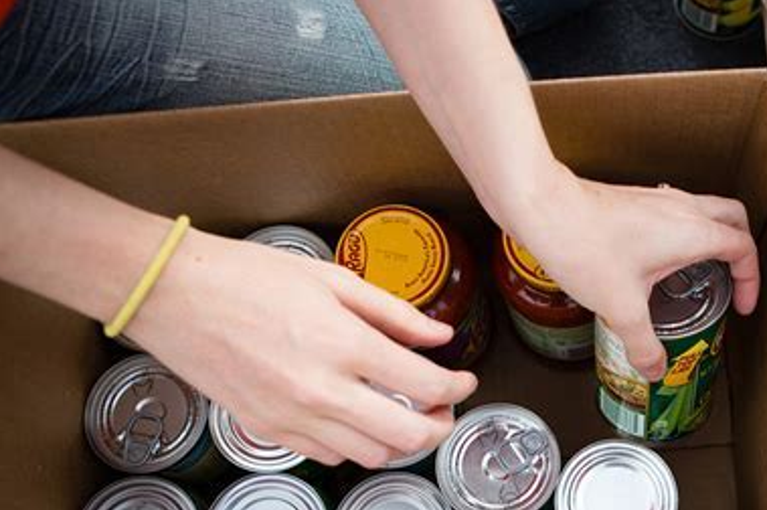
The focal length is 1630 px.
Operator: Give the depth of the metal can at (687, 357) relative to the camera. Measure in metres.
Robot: 0.839 metres
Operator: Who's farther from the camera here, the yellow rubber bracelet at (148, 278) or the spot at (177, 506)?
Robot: The spot at (177, 506)
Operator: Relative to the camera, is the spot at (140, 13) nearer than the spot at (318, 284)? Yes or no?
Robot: No
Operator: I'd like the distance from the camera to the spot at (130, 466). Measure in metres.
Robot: 0.920 metres
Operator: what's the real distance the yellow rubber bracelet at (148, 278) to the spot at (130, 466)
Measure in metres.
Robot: 0.218 metres
